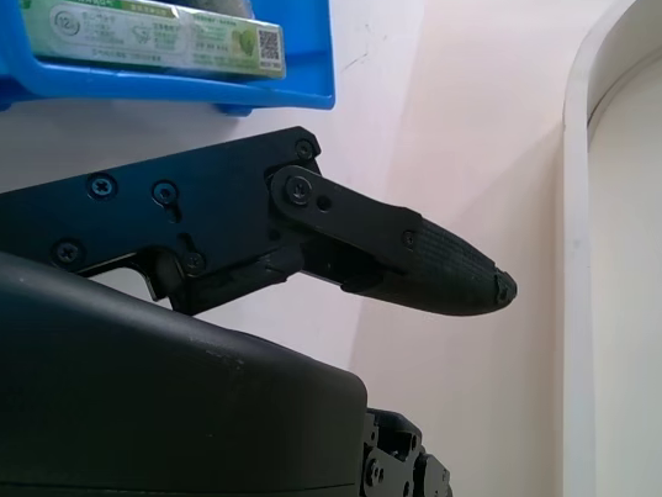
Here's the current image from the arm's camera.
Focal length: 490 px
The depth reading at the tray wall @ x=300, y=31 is 33 cm.
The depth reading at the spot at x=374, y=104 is 65 cm.
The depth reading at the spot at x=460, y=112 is 104 cm.
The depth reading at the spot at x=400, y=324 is 91 cm.
